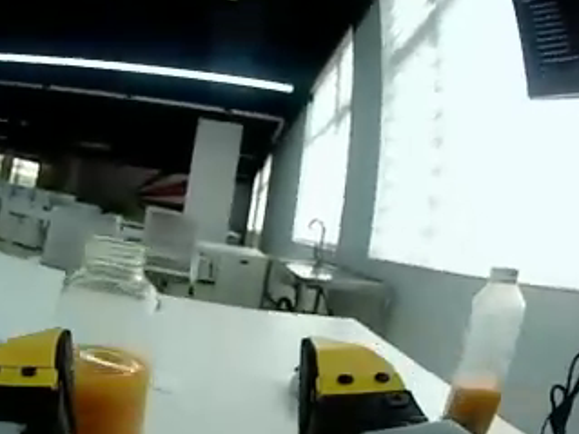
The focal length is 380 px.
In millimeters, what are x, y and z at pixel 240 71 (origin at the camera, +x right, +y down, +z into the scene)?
(-507, -1592, 4002)

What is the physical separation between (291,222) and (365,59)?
7.583ft

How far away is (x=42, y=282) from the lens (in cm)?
80.6

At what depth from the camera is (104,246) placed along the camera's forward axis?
21.0 centimetres

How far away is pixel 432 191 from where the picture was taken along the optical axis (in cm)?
158.0

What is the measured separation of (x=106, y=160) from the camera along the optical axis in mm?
4629

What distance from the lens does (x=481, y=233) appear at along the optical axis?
1220 mm

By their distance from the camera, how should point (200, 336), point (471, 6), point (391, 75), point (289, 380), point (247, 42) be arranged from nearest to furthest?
1. point (289, 380)
2. point (200, 336)
3. point (471, 6)
4. point (391, 75)
5. point (247, 42)

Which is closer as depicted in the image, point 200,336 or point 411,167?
point 200,336

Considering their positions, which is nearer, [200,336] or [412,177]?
[200,336]

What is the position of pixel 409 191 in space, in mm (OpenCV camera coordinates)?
(578, -103, 1790)

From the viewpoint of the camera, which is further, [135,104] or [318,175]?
[135,104]

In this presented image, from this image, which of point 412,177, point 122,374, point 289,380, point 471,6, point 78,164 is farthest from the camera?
point 78,164

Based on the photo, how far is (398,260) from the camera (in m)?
1.778

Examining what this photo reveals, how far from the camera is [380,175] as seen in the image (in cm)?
214.0

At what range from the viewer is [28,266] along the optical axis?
912 mm

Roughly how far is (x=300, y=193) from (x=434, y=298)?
2.998m

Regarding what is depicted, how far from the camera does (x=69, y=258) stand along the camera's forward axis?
2181mm

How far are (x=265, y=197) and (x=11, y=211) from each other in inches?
134.96

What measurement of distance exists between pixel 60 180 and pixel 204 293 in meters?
2.834

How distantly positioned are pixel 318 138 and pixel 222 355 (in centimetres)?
342.2

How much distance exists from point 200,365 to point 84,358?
39.7 cm

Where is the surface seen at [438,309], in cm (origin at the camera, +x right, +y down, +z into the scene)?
(57.8, 36.3, 137.5)
